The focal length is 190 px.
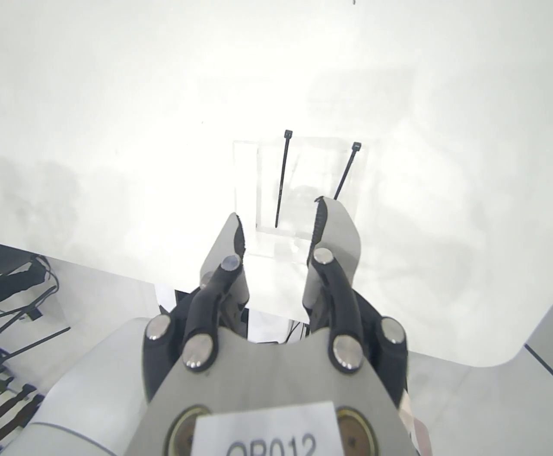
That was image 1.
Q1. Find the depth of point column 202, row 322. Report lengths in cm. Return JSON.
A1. {"estimate_cm": 6.2}

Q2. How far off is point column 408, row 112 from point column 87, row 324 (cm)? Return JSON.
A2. {"estimate_cm": 249.4}

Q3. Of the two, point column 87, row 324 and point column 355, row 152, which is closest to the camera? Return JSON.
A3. {"estimate": "point column 355, row 152"}

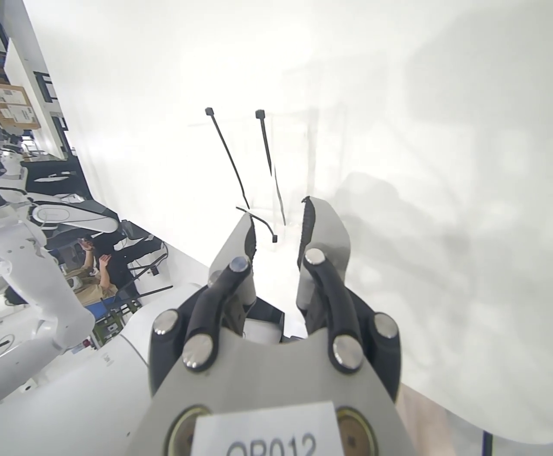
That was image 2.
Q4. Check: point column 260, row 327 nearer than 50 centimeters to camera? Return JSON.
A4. {"estimate": false}

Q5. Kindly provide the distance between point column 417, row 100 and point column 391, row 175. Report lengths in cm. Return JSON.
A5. {"estimate_cm": 4.1}

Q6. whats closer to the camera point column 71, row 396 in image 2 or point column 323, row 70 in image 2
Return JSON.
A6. {"estimate": "point column 323, row 70 in image 2"}

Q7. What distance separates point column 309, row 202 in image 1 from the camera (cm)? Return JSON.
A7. {"estimate_cm": 18.5}

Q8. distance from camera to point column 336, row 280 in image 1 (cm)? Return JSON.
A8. {"estimate_cm": 7.3}

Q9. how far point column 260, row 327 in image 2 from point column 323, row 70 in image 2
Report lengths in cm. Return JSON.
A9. {"estimate_cm": 75.8}

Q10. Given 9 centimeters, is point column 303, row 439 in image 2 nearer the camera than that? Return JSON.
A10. {"estimate": true}

